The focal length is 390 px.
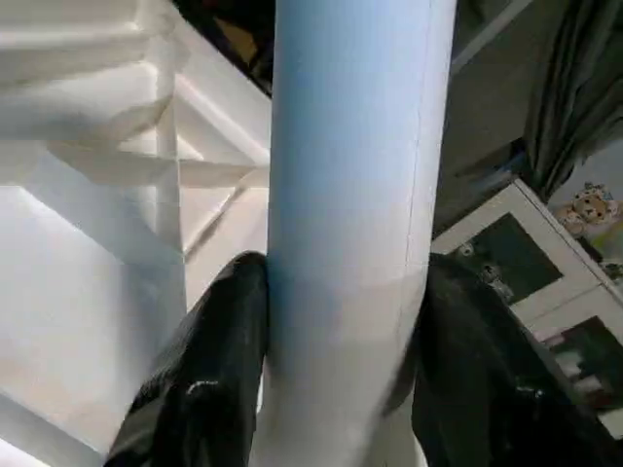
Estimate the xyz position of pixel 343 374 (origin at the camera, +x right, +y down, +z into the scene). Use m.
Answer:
(0.008, 0.032, 0.089)

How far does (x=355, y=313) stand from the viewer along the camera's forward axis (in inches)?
3.38

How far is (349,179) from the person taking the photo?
81 millimetres

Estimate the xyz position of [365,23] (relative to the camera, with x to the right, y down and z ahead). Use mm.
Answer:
(11, -42, 74)

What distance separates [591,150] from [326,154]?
62.52 inches

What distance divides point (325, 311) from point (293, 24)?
0.205 ft

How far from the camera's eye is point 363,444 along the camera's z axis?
3.65 inches

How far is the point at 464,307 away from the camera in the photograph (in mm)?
77

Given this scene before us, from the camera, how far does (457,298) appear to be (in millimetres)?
80

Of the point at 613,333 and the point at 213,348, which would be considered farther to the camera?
the point at 613,333

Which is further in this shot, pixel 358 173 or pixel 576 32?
pixel 576 32

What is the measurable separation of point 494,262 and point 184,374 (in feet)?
4.062

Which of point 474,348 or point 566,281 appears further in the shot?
point 566,281

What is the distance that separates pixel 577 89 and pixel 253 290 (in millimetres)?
1629

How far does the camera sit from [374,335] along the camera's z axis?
8.7cm

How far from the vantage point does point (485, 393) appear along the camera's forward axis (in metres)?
0.067

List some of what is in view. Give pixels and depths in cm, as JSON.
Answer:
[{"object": "leg", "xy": [350, 195], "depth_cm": 8.1}]

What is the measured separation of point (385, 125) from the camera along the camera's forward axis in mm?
79
